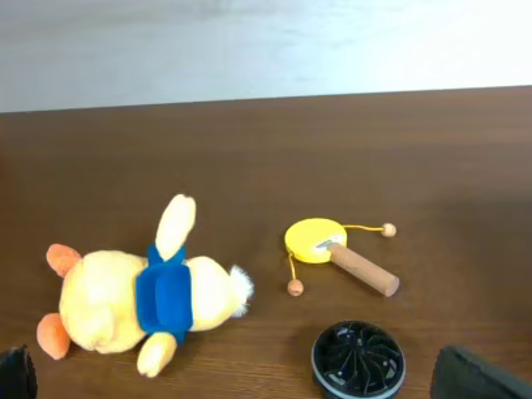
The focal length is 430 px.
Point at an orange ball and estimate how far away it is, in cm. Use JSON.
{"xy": [294, 286], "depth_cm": 31.3}
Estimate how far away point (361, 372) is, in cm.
23.2
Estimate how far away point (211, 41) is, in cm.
58.2
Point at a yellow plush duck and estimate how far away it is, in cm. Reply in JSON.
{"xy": [163, 296], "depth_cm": 26.2}
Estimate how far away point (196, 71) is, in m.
0.61
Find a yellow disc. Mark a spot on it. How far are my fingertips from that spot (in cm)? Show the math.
Where the fingertips would meet: at (232, 371), depth ≈ 9.5 cm
Yellow disc: at (310, 232), depth ≈ 34.7 cm
Forward = object depth − fingertip depth = 34.7 − 9.5 = 25.2 cm
Right of the fingertips ≈ 6.2 cm
Down from the fingertips ≈ -2.5 cm
Total distance = √(forward² + right² + down²) = √(25.2² + 6.2² + (-2.5)²) = 26.1 cm
